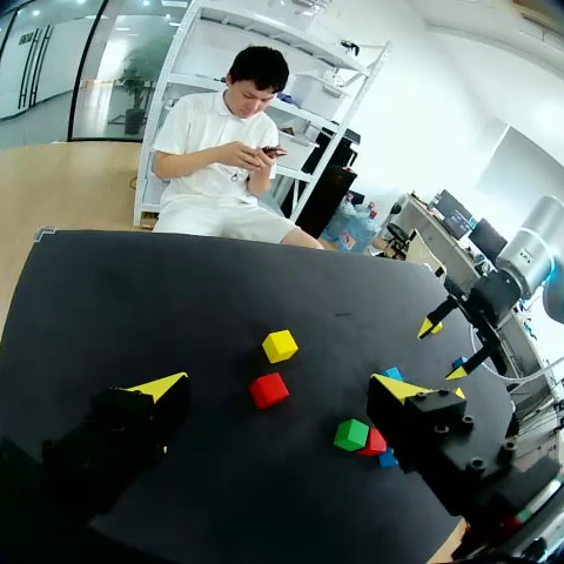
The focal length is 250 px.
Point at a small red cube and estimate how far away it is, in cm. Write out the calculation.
Location: (268, 390)
Opposite edges: (252, 398), (283, 382)
Size in pixels = sqrt((283 - 252)^2 + (398 - 382)^2) = 35 px
Real size: about 3.9 cm
Depth = focal length * real size / size in pixels = 250 * 3.9 / 35 = 27.9 cm
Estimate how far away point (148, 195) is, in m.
1.363
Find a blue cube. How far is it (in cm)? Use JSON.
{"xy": [388, 461], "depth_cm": 24.7}
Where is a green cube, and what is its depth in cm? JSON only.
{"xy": [351, 435], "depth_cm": 25.0}
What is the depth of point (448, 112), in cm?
179.4
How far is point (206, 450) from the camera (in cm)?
20.6
